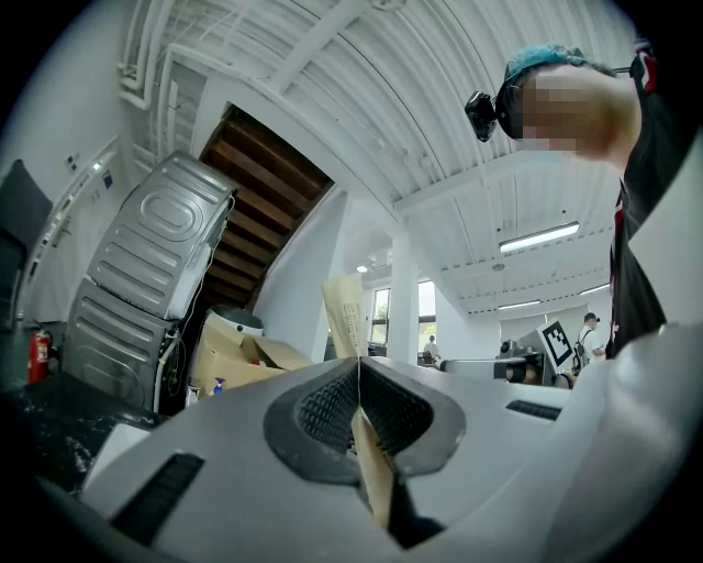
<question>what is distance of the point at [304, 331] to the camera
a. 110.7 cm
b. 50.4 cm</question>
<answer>a</answer>
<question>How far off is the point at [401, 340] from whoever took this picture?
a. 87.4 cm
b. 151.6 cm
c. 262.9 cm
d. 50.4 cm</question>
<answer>b</answer>
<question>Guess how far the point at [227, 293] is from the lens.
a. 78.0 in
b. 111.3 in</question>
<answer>a</answer>
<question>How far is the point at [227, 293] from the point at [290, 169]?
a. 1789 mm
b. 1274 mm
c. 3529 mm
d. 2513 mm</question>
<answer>a</answer>
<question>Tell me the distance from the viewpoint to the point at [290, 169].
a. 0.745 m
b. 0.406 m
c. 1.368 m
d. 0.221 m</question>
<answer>c</answer>
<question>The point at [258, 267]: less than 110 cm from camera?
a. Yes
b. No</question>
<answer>b</answer>
